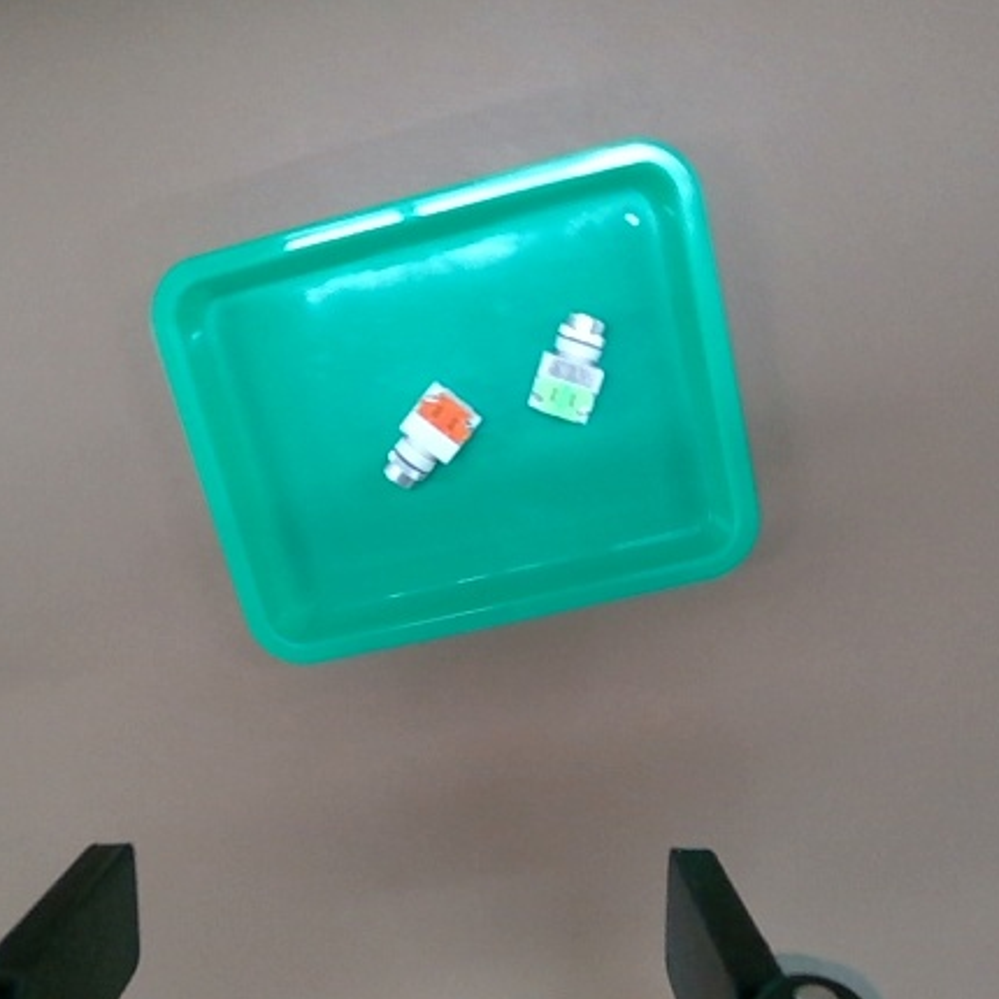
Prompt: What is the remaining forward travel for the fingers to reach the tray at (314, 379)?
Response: 0.421 m from the fingertips.

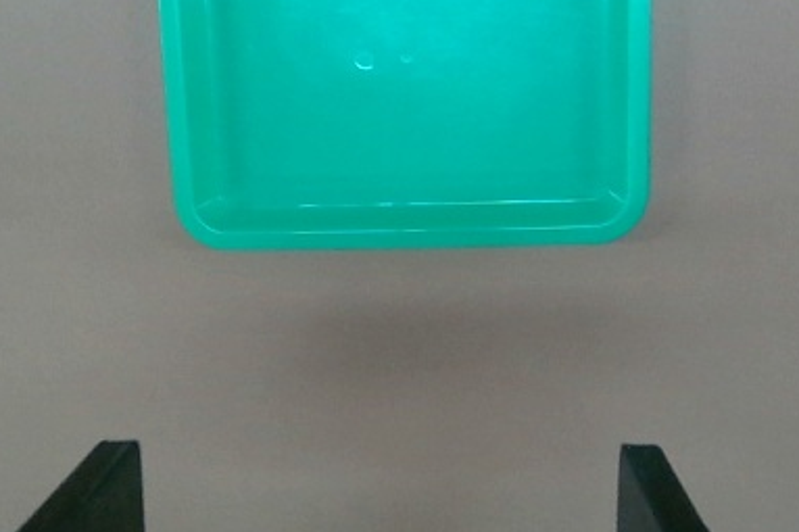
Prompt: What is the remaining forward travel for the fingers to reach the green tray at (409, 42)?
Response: 0.423 m from the fingertips.

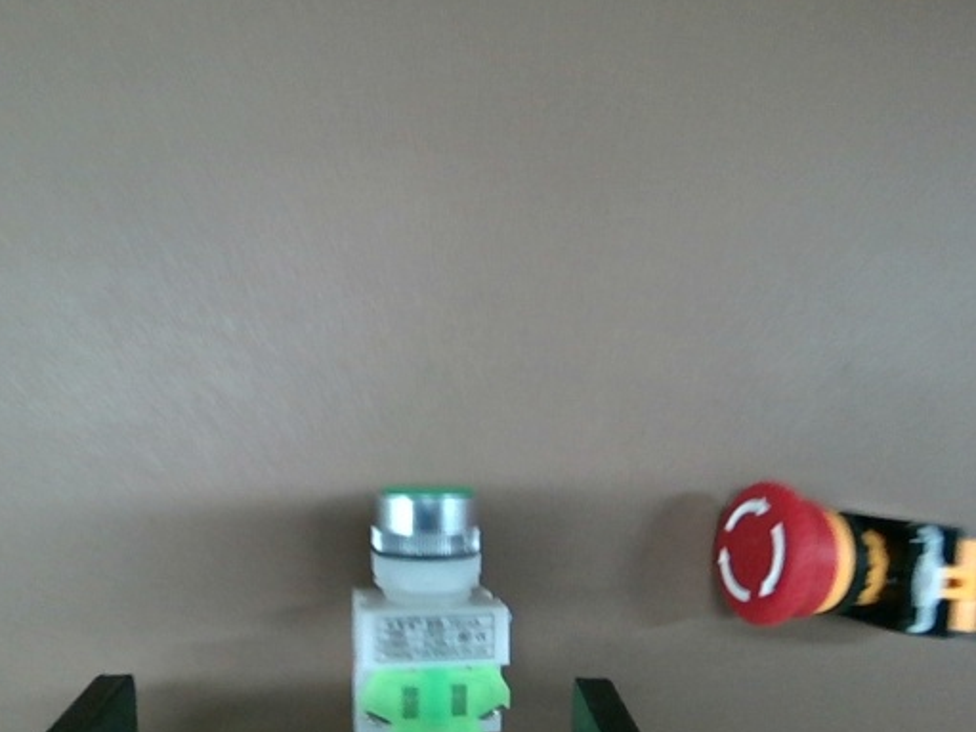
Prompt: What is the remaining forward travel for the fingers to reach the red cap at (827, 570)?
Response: 0.023 m from the fingertips.

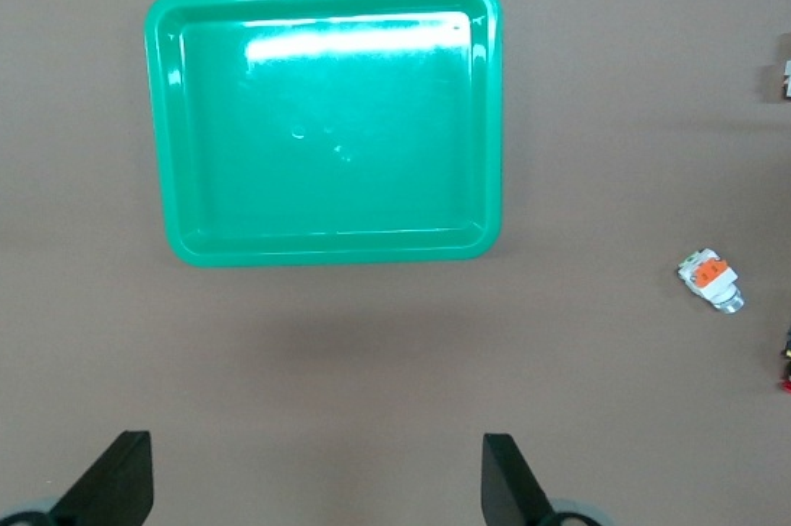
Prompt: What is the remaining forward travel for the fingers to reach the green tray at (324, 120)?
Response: 0.410 m from the fingertips.

